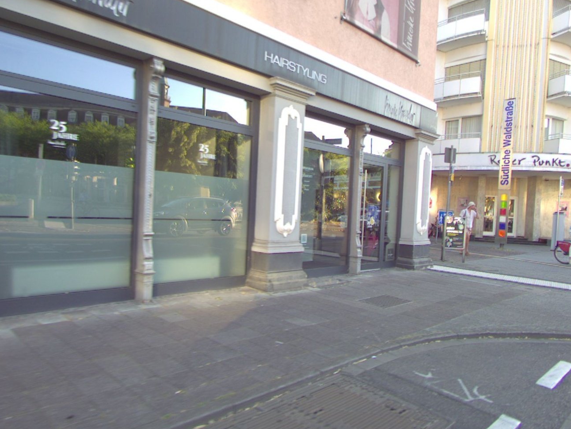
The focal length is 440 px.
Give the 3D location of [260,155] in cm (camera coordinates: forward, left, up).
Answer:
(715, 43, 92)

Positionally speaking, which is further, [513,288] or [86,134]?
[86,134]

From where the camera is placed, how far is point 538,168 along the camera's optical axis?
23026mm

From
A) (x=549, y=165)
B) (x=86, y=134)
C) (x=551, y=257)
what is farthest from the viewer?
(x=549, y=165)

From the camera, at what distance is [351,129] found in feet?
30.5

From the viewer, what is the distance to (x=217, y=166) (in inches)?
277

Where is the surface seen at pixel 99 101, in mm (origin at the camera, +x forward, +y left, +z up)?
(5019, 2220, 1290)

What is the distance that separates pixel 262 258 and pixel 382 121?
4289 mm

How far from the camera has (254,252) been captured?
7.13 metres

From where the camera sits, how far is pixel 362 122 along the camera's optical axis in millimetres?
9182

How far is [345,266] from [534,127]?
2011cm

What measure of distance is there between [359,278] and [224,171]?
10.7 ft

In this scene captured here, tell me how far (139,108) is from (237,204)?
225cm

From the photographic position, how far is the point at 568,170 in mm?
23435

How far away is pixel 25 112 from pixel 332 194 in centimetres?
920

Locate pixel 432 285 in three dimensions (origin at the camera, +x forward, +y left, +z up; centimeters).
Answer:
(839, -268, -125)

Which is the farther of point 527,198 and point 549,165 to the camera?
point 527,198

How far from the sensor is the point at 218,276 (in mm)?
7767

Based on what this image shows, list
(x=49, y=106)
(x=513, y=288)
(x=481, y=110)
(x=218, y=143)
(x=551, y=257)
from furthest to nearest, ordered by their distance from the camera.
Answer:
(x=481, y=110), (x=551, y=257), (x=513, y=288), (x=49, y=106), (x=218, y=143)

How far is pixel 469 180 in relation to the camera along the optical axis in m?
26.7

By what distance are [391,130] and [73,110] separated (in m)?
6.90

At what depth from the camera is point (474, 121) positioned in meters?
25.8
